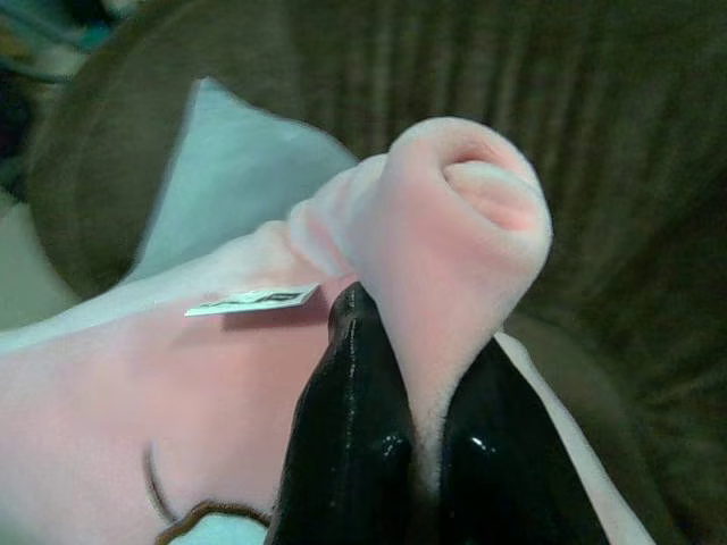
**Question:** Looking at this photo, what's the depth of the point at (185,511), in meters? Reply in plain English.
**Answer:** Roughly 0.11 m.

**Question:** How much farther into the scene does the point at (295,327) lie than the point at (382,248), in meters? Reply in plain English.
**Answer:** The gap is 0.06 m.

**Question:** distance camera the point at (503,57)
Give it in meters. Reply in plain English.
**Answer:** It's 0.43 m away.

**Question:** Out of the point at (512,191) and the point at (194,105), which one is the farther away? Reply in plain English.
**Answer:** That would be the point at (194,105).

**Question:** please estimate depth for the point at (499,52)
Give it in meters. Reply in plain English.
**Answer:** That's 0.43 m.

**Question:** Distance from the point at (382,248) to the point at (295,327), in meters? Reply in plain English.
**Answer:** About 0.06 m, straight-line.

